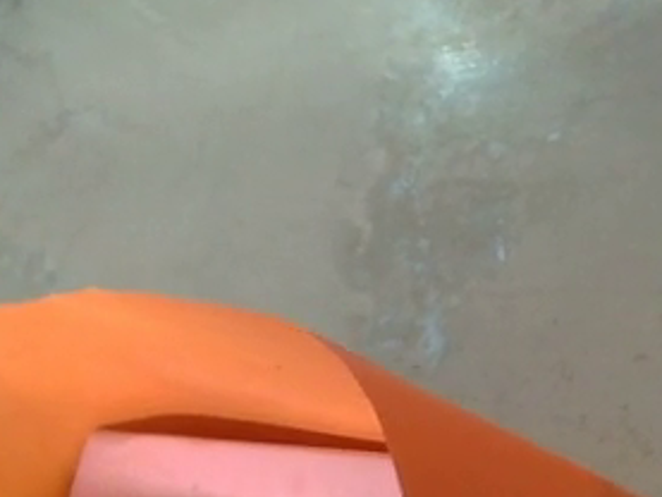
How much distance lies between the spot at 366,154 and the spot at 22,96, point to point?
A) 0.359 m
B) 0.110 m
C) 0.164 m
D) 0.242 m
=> A) 0.359 m
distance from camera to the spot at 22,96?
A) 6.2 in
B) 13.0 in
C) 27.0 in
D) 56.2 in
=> C) 27.0 in
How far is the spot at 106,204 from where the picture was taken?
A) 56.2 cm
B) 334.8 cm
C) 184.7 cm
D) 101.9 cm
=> A) 56.2 cm
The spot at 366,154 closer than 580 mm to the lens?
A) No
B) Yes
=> B) Yes
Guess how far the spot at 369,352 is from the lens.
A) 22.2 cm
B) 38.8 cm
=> B) 38.8 cm
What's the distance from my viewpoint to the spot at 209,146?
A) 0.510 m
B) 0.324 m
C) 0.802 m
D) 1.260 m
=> A) 0.510 m
